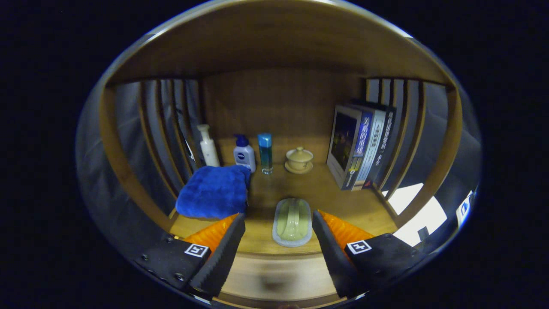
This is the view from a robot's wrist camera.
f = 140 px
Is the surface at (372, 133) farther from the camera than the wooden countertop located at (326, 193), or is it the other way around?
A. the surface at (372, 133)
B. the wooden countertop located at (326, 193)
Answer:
B. the wooden countertop located at (326, 193)
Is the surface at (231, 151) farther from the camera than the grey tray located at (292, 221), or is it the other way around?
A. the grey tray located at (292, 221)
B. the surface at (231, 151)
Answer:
B. the surface at (231, 151)
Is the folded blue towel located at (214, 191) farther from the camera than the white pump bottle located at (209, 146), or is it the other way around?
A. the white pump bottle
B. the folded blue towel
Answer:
A. the white pump bottle
